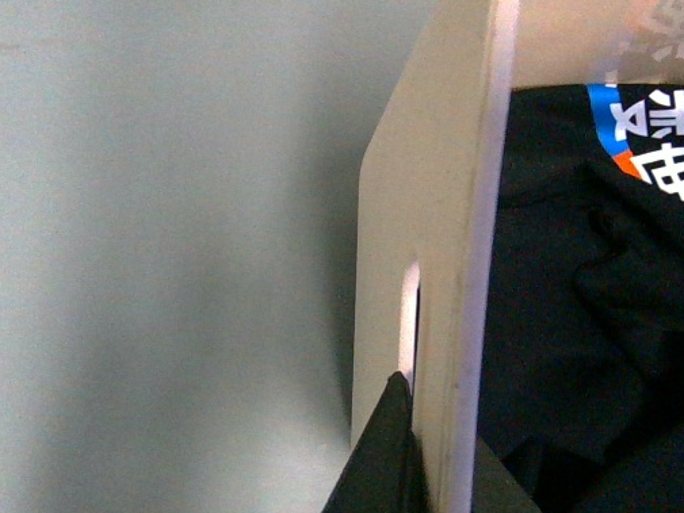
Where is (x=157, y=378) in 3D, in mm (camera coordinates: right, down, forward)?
(-101, 67, 295)

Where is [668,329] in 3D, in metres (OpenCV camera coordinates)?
(0.148, 0.033, 0.240)

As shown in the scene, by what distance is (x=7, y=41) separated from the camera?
1.047 feet

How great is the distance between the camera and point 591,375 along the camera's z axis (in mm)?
244

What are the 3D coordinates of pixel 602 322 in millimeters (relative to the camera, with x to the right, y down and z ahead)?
(122, 31, 249)

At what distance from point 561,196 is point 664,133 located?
59mm

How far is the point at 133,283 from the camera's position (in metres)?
0.306

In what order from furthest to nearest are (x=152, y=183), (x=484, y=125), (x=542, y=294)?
(x=152, y=183), (x=542, y=294), (x=484, y=125)

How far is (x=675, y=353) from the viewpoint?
240 mm

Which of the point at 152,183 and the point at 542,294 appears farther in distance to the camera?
the point at 152,183

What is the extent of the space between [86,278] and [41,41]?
0.463ft

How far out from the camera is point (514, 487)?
69 millimetres

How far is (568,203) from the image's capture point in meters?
0.260

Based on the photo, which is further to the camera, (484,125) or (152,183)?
(152,183)

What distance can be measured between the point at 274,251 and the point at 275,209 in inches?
0.98

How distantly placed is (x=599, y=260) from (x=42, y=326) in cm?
29.3

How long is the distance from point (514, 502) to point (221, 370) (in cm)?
25.2

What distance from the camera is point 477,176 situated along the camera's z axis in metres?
0.064

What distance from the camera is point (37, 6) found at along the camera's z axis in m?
0.324

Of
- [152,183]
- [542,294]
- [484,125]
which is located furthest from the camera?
[152,183]

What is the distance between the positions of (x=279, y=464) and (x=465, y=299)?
0.257 meters

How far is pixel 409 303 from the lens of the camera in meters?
0.103
